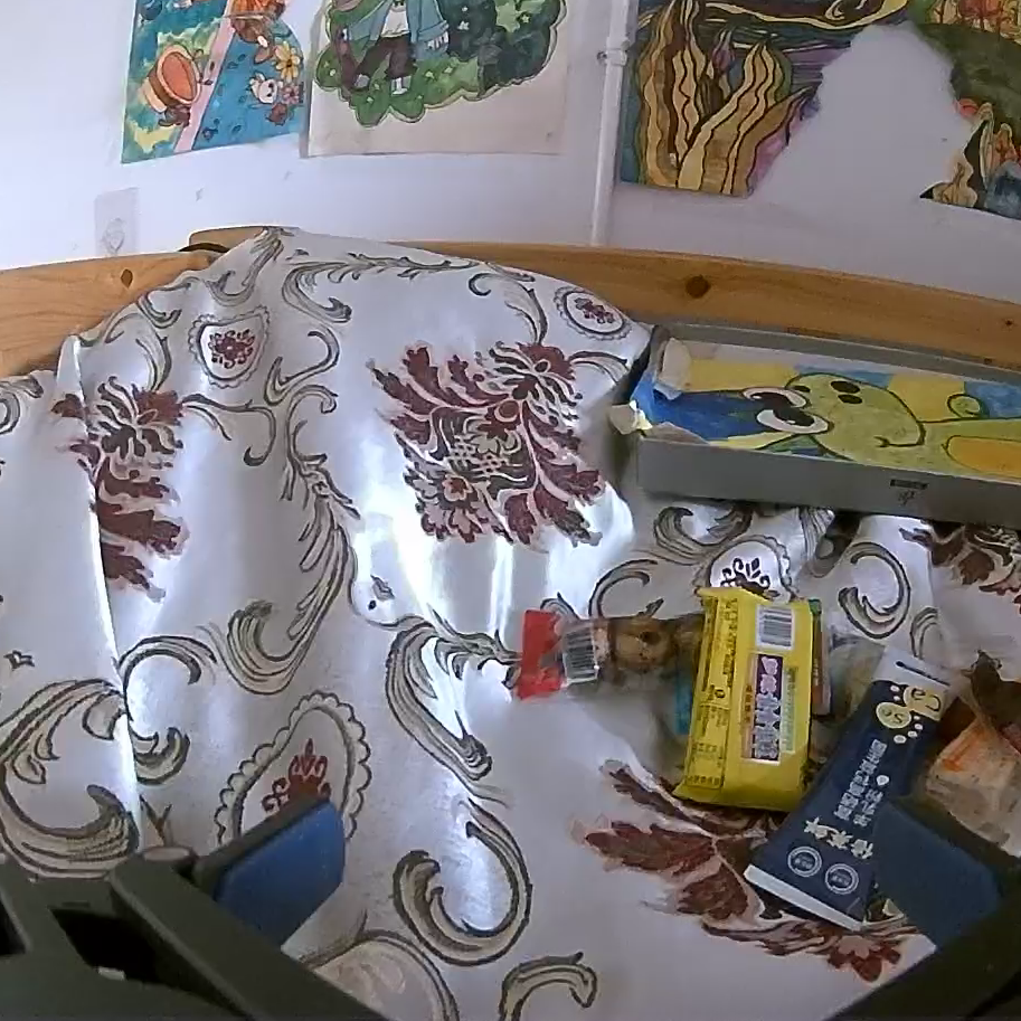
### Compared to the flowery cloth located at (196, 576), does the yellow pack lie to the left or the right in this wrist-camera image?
Right

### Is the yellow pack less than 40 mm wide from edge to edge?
No

